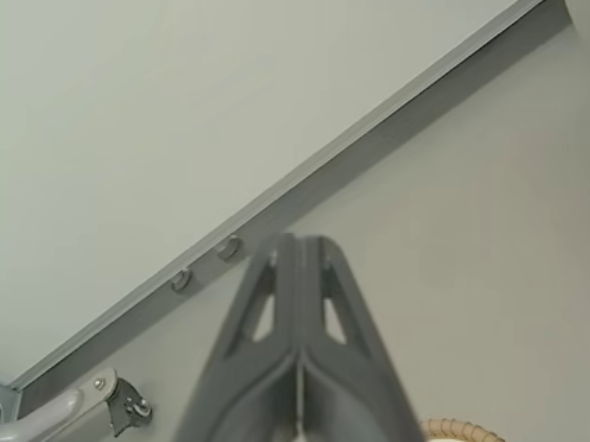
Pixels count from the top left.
**Work out how far the surface at 184,151 is from the camera's viewpoint.
1. 45 cm
2. 84 cm**
2

**Could you estimate how far the surface at 240,148 is from the camera?
1. 85 cm
2. 56 cm
3. 38 cm**
1

**Roughly how far is the surface at 182,20 from the surface at 131,137 in the actual scene?
1. 16 cm
2. 7 cm
3. 11 cm**
1

**i need the depth for the surface at 131,137
1. 170 cm
2. 39 cm
3. 82 cm**
3

**Determine the distance from the surface at 96,346 to the surface at 555,35.
1. 82 cm
2. 43 cm
3. 23 cm**
1

**Given 40 cm, is the surface at 555,35 nearer the camera than that?
1. No
2. Yes**
1

**Camera-to-surface at 96,346 range?
1. 18 cm
2. 111 cm
3. 33 cm
4. 61 cm**
2

**How far does the surface at 184,151 sit from the surface at 240,148?
1. 4 cm
2. 7 cm**
2

